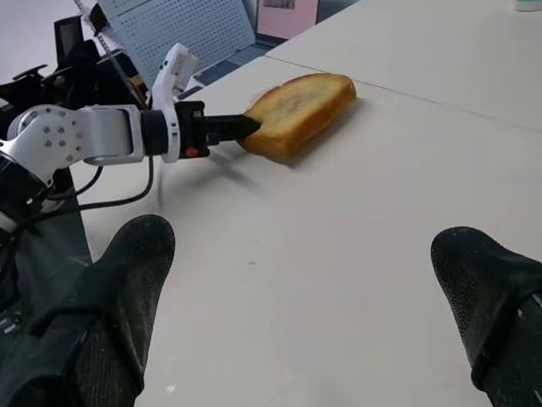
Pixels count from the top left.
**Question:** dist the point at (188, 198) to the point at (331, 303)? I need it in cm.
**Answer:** 22.4

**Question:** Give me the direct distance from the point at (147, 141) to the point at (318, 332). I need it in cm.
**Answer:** 26.4

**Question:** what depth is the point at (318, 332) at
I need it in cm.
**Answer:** 25.3

